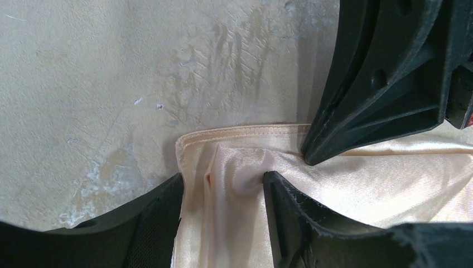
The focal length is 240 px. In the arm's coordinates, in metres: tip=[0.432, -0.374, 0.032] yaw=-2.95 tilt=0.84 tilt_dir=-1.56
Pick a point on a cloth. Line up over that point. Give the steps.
Cloth: at (396, 181)
Where the gripper would land: (226, 175)
Offset right in the image ≈ 0.126 m
Offset up in the image ≈ -0.008 m
Image right, in the arm's axes = (cos(yaw), sin(yaw)) = (cos(-2.95), sin(-2.95)) = (-0.982, -0.190)
Image up, in the arm's axes = (-sin(yaw), cos(yaw)) = (0.190, -0.982)
Move = offset right × image right + offset up × image up = 0.126 × (-0.982, -0.190) + (-0.008) × (0.190, -0.982) = (-0.125, -0.016) m
New position = tip + move = (0.432, -0.374) + (-0.125, -0.016) = (0.307, -0.390) m
Distance to move = √((-0.125)² + (-0.016)²) = 0.126 m
Lined up before moving (within 0.02 m)? 0.126 ≥ 0.02, so no
